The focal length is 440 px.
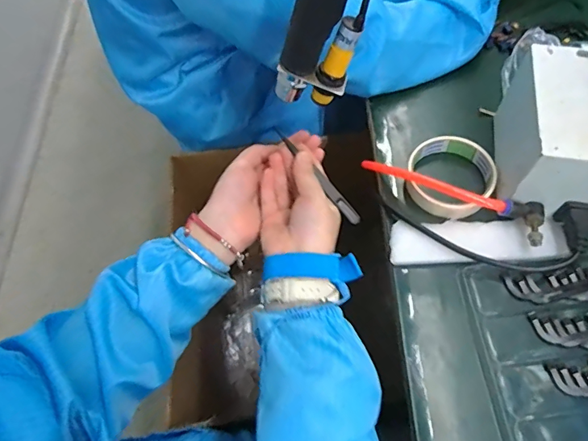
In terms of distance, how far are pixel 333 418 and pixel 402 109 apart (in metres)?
0.366

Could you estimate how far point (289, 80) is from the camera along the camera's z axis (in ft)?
1.090

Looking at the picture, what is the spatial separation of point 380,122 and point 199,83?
25.8 cm

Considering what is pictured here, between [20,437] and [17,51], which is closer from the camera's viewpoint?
[20,437]

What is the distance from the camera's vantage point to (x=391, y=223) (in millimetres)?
430

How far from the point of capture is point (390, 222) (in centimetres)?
43.1

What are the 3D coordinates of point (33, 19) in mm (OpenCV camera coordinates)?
(-963, -743, 1665)

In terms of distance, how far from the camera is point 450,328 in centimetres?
38.4

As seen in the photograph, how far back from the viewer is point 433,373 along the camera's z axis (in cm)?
37.7

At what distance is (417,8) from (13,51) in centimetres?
179.8

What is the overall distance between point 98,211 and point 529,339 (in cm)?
146.3

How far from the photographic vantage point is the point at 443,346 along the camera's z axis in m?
0.381

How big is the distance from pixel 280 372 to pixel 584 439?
0.248 metres

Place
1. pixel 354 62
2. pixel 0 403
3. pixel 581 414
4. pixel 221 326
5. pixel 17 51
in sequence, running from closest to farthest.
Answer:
pixel 0 403 < pixel 581 414 < pixel 354 62 < pixel 221 326 < pixel 17 51

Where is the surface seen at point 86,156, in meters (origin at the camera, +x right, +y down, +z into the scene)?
(-0.701, -0.216, 1.517)

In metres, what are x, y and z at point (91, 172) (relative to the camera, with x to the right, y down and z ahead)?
(-0.677, -0.160, 1.498)

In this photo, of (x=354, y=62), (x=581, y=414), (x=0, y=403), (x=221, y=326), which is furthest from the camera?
(x=221, y=326)

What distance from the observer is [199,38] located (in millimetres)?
575

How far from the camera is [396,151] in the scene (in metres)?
0.509

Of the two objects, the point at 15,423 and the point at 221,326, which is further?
the point at 221,326

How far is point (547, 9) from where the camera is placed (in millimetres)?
559

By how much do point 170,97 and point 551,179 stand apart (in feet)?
1.588

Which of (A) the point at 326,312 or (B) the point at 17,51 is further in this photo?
(B) the point at 17,51
